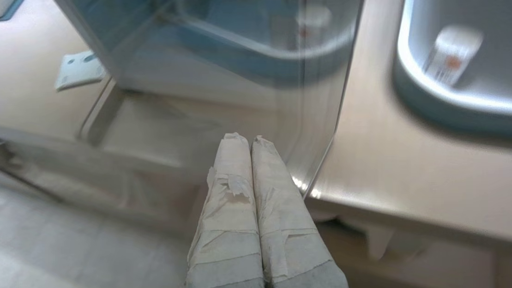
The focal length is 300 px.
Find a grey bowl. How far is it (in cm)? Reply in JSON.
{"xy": [434, 99], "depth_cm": 37.7}
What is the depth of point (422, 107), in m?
0.404
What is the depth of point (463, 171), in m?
0.365
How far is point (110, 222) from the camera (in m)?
1.429
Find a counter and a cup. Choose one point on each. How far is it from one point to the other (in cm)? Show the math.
Counter: pixel (388, 156), depth ≈ 39.5 cm
Cup: pixel (452, 55), depth ≈ 37.8 cm
Gap in the image plane ≈ 14.7 cm
Depth gap = 39.5 - 37.8 = 1.7 cm
Straight-line distance = sqrt(gap in the image plane^2 + depth gap^2) = sqrt(14.7^2 + 1.7^2) = 14.8 cm
